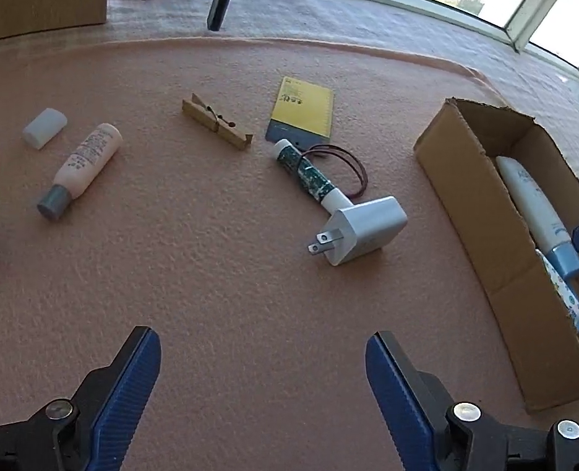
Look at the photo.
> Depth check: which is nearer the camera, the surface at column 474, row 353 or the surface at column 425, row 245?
the surface at column 474, row 353
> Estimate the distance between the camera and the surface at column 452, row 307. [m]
0.254 meters
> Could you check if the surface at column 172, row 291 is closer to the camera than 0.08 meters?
no
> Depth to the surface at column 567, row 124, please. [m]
0.630 meters
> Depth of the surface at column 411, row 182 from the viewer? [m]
0.309 meters
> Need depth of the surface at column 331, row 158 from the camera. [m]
0.293 meters
